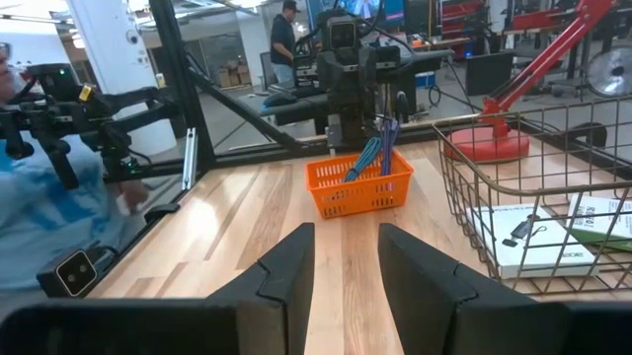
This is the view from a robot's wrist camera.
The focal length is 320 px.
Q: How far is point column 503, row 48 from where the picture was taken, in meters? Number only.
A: 4.452
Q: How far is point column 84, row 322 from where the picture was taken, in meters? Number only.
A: 0.036
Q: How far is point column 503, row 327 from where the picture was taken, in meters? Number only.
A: 0.046
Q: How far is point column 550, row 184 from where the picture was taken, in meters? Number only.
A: 0.464
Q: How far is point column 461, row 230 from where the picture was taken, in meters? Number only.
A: 0.400
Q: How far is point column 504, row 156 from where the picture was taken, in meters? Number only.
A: 0.563
